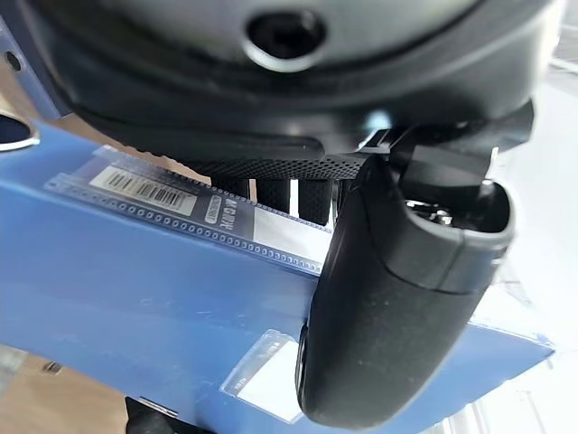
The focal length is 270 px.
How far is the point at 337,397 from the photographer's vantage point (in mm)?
81

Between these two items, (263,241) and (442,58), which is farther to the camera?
(263,241)

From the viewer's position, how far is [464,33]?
39 mm

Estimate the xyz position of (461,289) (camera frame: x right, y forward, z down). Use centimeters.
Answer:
(3.2, 5.6, 1.3)

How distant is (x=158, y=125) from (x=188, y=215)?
0.046 meters

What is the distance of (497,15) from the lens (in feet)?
0.123

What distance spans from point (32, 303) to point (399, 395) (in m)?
0.156

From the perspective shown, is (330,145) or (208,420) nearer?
(330,145)

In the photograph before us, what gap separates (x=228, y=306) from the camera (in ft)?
0.362

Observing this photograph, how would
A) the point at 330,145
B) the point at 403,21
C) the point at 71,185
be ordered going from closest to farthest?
the point at 403,21 < the point at 330,145 < the point at 71,185

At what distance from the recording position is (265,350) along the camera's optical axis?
0.128 metres

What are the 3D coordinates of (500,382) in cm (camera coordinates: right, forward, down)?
(10.1, 13.9, 7.9)

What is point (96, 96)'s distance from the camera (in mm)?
52

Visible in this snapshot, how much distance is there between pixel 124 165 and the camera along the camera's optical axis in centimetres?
10.4

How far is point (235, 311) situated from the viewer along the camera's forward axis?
112 millimetres

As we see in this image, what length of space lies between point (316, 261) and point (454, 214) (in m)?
0.052

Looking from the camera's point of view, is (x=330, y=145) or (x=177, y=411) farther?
(x=177, y=411)

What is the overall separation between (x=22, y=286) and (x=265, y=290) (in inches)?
4.12

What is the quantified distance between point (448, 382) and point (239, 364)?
0.105 meters

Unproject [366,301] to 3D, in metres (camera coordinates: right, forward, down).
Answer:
(0.014, 0.062, 0.017)

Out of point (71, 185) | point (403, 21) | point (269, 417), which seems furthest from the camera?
point (269, 417)

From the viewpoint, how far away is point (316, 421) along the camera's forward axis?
0.292 feet

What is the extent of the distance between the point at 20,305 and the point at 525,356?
233 mm
